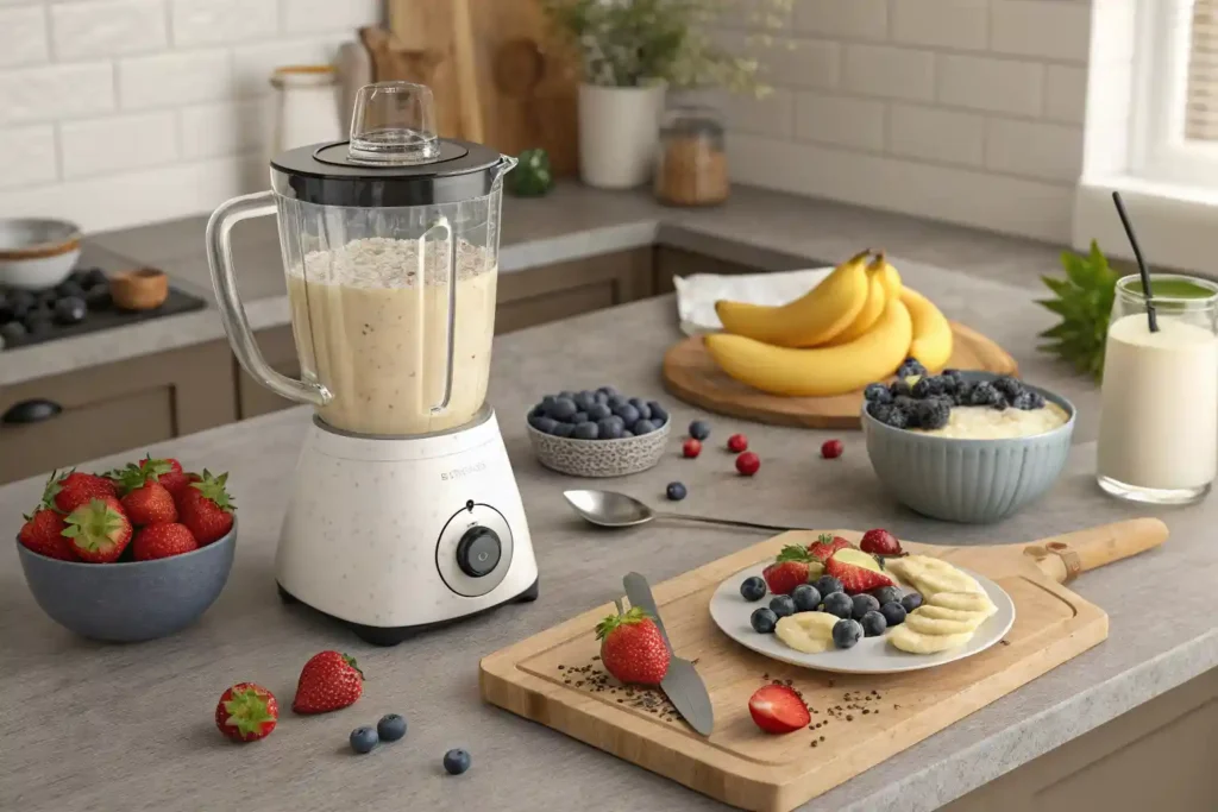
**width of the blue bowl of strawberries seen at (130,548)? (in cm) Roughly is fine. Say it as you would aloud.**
Fourteen centimetres.

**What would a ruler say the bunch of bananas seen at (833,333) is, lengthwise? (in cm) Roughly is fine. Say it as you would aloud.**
Twenty-one centimetres.

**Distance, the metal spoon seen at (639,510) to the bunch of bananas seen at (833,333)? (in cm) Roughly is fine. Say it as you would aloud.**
Thirty-eight centimetres.

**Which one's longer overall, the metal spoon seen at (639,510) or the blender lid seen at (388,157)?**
The metal spoon.

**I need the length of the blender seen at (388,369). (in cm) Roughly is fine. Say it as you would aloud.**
Thirty-seven centimetres.

